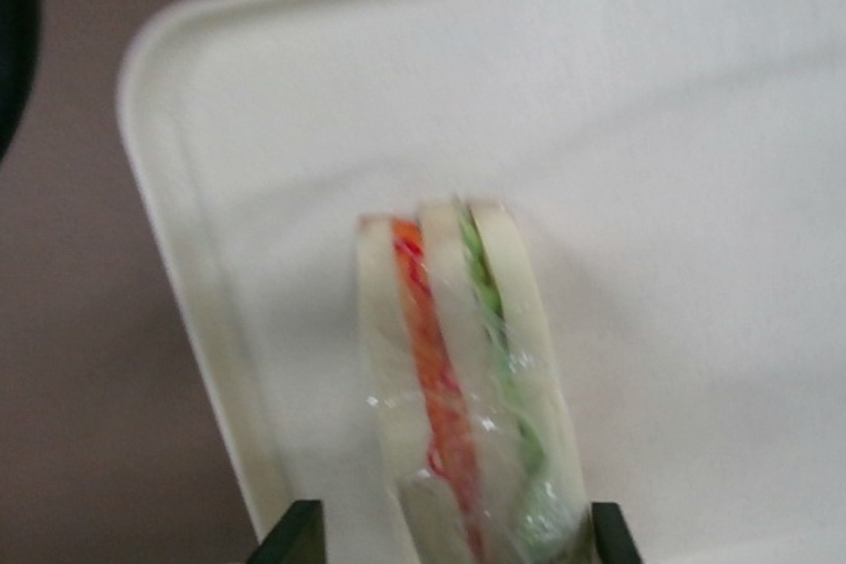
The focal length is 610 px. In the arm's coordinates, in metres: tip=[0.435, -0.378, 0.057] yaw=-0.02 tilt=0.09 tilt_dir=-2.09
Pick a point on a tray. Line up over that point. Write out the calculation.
Tray: at (741, 142)
Where the gripper would land: (459, 523)
Error right in the image ≈ 0.084 m
Error up in the image ≈ 0.101 m
Image right, in the arm's axes = (cos(yaw), sin(yaw)) = (cos(-0.02), sin(-0.02)) = (1.000, -0.020)
Image up, in the arm's axes = (-sin(yaw), cos(yaw)) = (0.020, 1.000)
Move = error right · image right + error up · image up = 0.084 · (1.000, -0.020) + 0.101 · (0.020, 1.000) = (0.086, 0.099) m
Target = tip + move = (0.435, -0.378) + (0.086, 0.099) = (0.521, -0.279) m
Length of the move = √(0.086² + 0.099²) = 0.131 m
Lined up before moving (within 0.02 m)? 0.131 ≥ 0.02, so no
